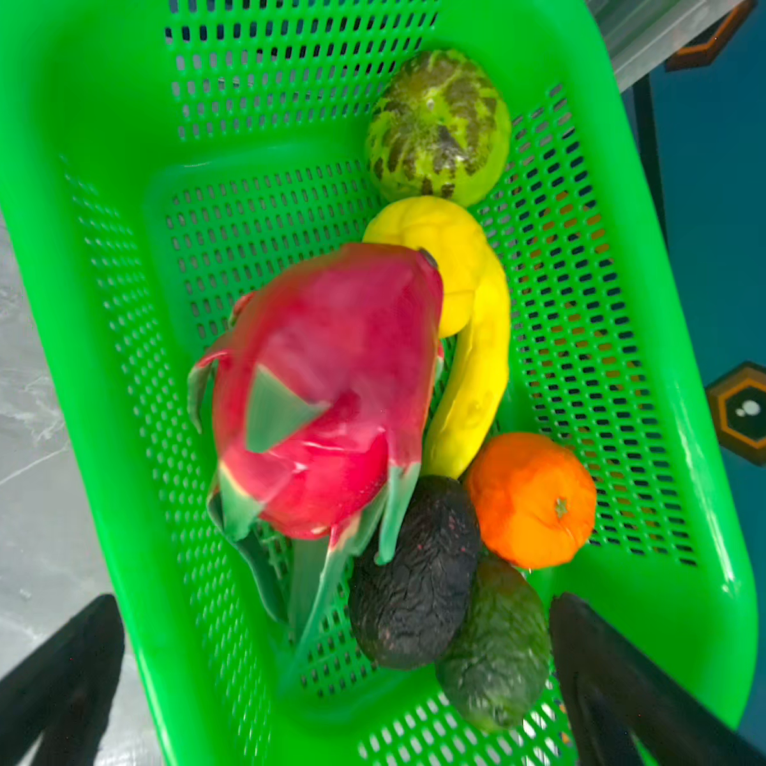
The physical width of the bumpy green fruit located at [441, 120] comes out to 6.9 cm.
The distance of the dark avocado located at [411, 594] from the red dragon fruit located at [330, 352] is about 12.0 cm.
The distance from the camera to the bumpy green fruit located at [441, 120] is 20.7 cm.
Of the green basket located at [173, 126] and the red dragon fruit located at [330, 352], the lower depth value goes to the red dragon fruit.
